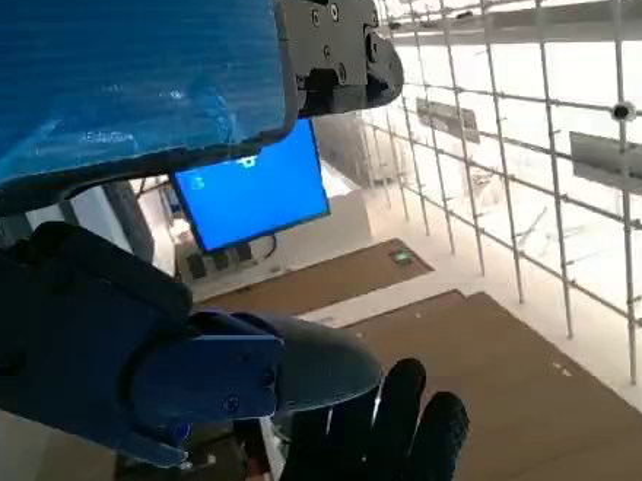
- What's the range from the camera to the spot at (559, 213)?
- It's 138.4 inches away.
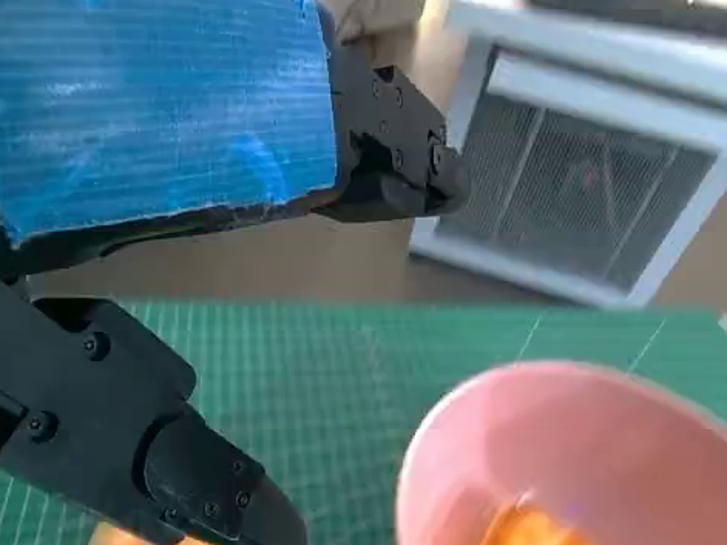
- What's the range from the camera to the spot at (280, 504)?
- It's 4.2 inches away.
